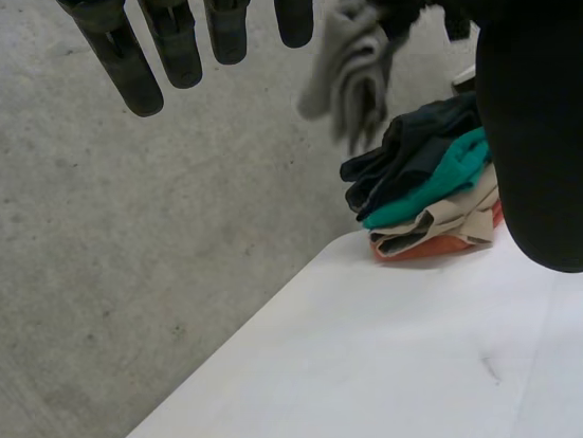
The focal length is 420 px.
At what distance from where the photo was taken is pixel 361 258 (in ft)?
2.54

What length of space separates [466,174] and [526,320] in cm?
20.1

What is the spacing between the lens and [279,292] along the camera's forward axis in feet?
2.81

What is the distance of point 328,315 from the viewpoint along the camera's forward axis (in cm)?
62.8

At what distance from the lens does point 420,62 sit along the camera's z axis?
1.46m

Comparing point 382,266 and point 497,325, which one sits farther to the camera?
point 382,266

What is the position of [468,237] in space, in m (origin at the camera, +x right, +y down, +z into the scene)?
(0.239, 0.025, 0.551)

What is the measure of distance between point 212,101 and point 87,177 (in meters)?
0.30

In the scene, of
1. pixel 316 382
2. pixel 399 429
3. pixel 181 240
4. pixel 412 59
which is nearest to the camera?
pixel 399 429

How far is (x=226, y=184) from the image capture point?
843 mm

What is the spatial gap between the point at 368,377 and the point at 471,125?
0.36 metres

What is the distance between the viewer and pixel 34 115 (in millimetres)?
643

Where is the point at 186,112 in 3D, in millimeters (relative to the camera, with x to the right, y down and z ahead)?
(-204, -208, 815)

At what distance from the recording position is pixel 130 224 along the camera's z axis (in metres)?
0.70

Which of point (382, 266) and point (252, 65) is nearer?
point (382, 266)

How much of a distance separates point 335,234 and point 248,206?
0.26 meters

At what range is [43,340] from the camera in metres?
0.59
